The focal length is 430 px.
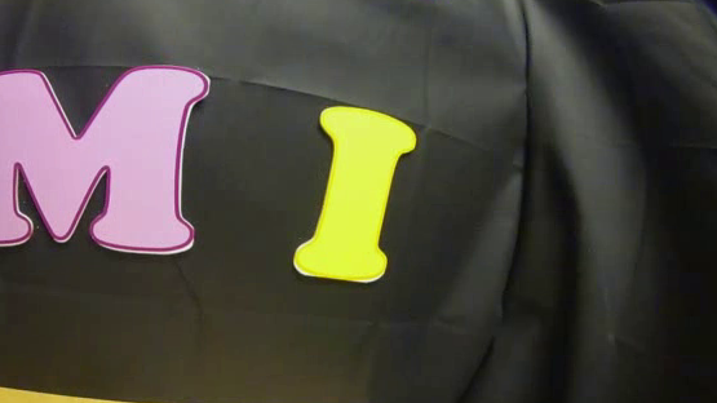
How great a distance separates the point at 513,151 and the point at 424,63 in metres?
0.251

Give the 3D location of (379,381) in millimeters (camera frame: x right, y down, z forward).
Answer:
(55, 366, 699)

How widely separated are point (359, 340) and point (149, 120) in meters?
0.506

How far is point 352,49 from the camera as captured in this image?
24.35 inches

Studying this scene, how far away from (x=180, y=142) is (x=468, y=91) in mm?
513

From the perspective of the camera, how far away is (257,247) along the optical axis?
56.2 cm

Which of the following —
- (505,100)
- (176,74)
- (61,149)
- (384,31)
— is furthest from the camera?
(505,100)

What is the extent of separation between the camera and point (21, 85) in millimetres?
397

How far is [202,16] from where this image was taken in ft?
1.692

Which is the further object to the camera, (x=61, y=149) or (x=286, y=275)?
(x=286, y=275)

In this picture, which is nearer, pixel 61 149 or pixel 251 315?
pixel 61 149

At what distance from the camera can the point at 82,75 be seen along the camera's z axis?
437 millimetres

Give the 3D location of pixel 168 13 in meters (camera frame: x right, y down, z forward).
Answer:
(-0.225, -0.326, 0.494)

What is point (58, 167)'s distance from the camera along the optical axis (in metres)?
0.426

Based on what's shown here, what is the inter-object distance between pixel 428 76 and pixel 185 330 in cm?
61.9

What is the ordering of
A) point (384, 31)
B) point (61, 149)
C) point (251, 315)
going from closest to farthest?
point (61, 149) < point (251, 315) < point (384, 31)

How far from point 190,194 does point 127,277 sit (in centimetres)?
16.0

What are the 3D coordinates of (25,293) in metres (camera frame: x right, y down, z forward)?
(-0.463, 0.123, 0.427)

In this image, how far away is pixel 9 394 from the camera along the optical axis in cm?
42.5

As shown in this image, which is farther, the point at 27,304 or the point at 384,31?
the point at 384,31

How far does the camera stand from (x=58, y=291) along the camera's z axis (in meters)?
0.448

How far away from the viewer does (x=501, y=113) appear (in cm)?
76.6

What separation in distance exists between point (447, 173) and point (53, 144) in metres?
0.594
